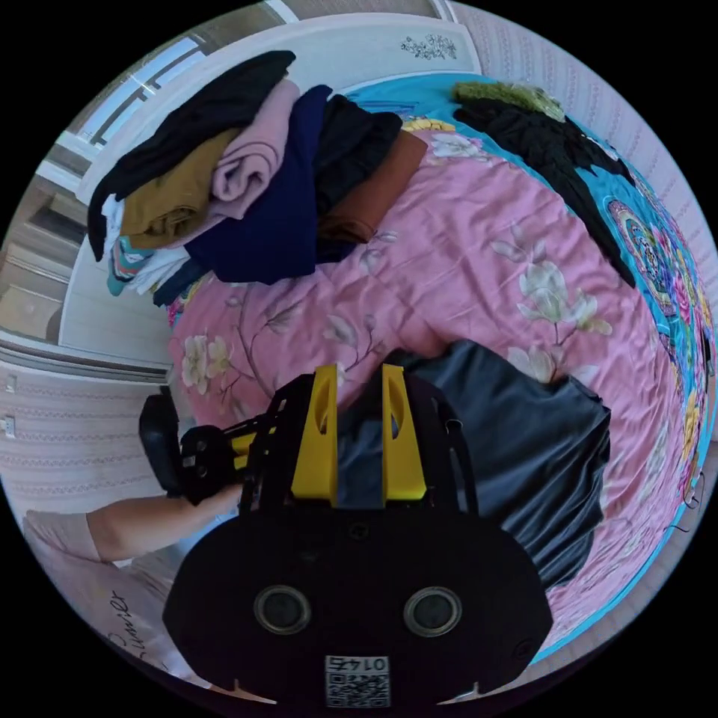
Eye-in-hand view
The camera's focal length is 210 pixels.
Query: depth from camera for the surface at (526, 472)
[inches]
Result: 7.9 inches
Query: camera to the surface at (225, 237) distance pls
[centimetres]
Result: 21.9 centimetres
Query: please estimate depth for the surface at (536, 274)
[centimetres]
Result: 21.9 centimetres
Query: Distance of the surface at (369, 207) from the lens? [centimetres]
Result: 25.4 centimetres
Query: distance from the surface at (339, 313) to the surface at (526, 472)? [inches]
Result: 13.3 inches
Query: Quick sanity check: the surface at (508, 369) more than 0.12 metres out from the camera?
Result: yes
